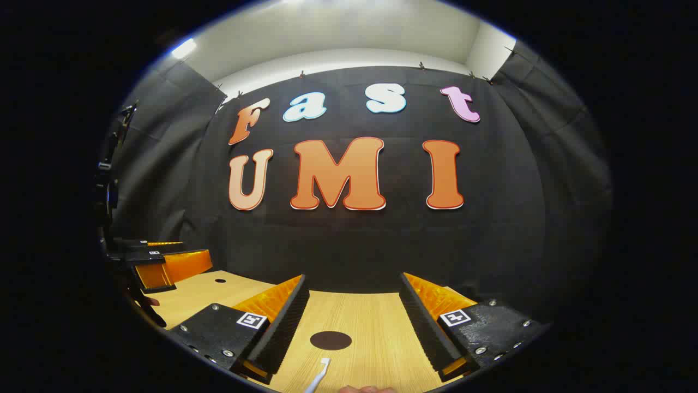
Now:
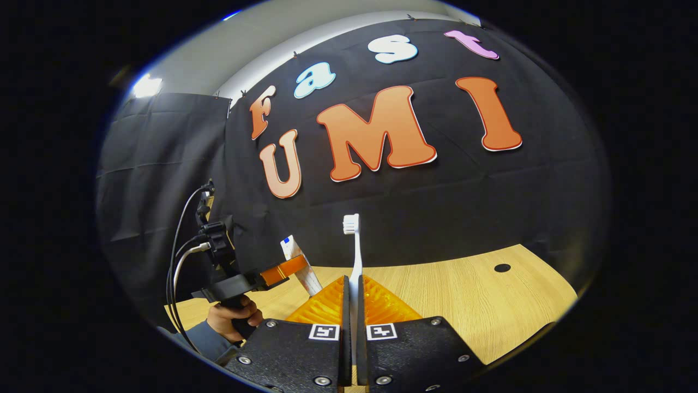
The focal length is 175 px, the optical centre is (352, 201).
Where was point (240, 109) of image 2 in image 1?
[229, 110]
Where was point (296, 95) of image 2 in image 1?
[285, 117]
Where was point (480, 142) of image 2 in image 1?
[425, 199]
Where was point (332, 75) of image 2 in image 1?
[323, 109]
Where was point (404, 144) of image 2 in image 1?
[361, 190]
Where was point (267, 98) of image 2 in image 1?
[258, 109]
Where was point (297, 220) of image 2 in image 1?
[247, 233]
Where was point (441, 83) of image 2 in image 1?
[411, 142]
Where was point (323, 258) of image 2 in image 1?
[263, 273]
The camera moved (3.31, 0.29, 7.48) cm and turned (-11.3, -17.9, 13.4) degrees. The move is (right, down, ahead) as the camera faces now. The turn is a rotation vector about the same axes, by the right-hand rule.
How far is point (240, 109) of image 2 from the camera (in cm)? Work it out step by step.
Same point in image 1: (229, 110)
Lens distortion: too large to triangulate
Depth by eye ≈ 84.6 cm
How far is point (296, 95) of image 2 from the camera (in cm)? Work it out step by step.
Same point in image 1: (285, 117)
Lens distortion: too large to triangulate
Depth by eye ≈ 62.8 cm
